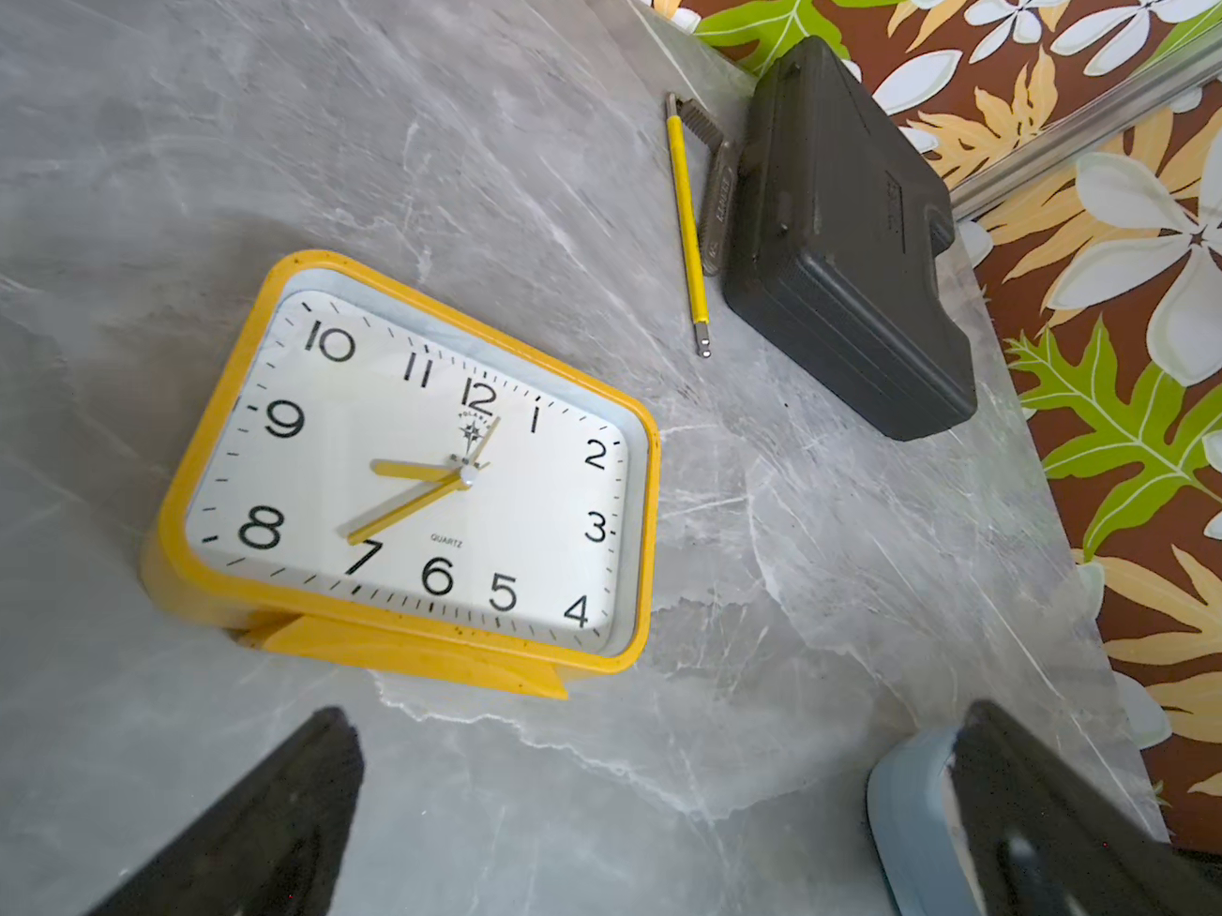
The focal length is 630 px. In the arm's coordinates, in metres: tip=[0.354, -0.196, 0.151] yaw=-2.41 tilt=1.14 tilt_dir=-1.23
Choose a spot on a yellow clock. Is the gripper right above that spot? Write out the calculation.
Yellow clock: pixel (411, 508)
Going straight down, the gripper lands at: (352, 764)
Offset right in the image ≈ -0.008 m (measured parallel to the ground, though from here the point appears right of the landing spot)
Offset up in the image ≈ 0.063 m
Image right, in the arm's axes = (cos(yaw), sin(yaw)) = (cos(-2.41), sin(-2.41)) = (-0.744, -0.668)
Image up, in the arm's axes = (-sin(yaw), cos(yaw)) = (0.668, -0.744)
Move = offset right × image right + offset up × image up = -0.008 × (-0.744, -0.668) + 0.063 × (0.668, -0.744) = (0.048, -0.042) m
Target = tip + move = (0.354, -0.196) + (0.048, -0.042) = (0.402, -0.238) m
Length of the move = √(0.048² + (-0.042)²) = 0.064 m
Lined up (within 0.02 m)? 0.064 ≥ 0.02, so no
